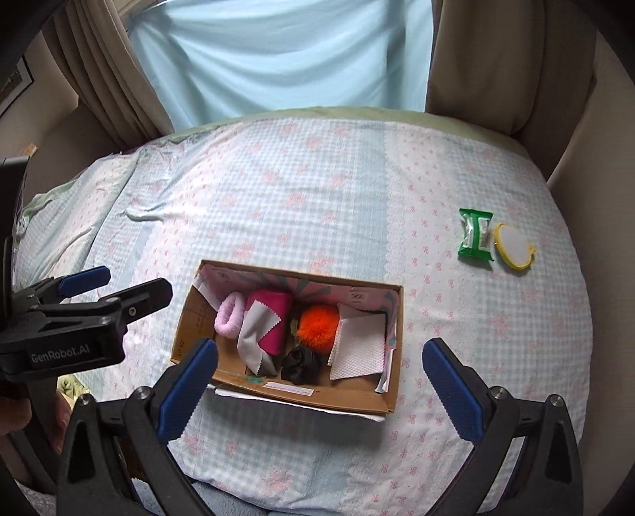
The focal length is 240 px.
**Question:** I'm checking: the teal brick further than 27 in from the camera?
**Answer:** I don't see a teal brick.

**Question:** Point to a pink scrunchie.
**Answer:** <228, 318>

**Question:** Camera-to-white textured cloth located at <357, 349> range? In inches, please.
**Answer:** Approx. 14.7 in.

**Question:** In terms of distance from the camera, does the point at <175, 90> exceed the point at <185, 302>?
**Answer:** Yes.

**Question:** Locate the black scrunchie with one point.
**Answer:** <302, 365>

